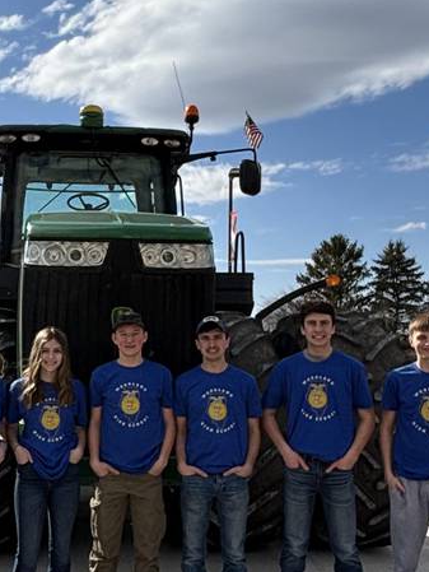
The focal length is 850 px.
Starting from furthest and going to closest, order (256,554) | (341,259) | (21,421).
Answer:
(341,259) > (256,554) > (21,421)

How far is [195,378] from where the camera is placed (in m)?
4.35

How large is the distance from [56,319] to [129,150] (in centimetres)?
211

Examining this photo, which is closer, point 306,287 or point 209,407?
point 209,407

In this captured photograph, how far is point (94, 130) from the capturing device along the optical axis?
252 inches

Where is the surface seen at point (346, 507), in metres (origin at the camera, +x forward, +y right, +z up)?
(4.37, 0.65, -1.11)

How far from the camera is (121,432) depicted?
4.22 meters

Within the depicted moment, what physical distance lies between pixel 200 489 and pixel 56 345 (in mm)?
1017

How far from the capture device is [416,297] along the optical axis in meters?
72.4

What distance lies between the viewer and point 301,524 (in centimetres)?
433

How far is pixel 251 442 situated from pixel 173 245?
135cm

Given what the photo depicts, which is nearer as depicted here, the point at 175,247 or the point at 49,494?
the point at 49,494

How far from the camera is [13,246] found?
627 centimetres

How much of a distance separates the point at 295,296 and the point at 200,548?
9.02 feet

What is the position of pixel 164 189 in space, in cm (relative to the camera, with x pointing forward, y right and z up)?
(672, -40, 76)

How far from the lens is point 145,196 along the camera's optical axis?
21.8 ft

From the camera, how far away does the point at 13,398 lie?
420 cm

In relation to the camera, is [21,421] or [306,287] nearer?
[21,421]

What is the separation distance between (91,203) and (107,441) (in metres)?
2.57

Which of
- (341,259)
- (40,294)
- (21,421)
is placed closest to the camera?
(21,421)

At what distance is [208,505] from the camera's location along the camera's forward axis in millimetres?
4302

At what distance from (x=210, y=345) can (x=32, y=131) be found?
283 cm

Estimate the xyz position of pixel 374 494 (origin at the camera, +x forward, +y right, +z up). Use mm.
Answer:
(5876, 1052, -1398)
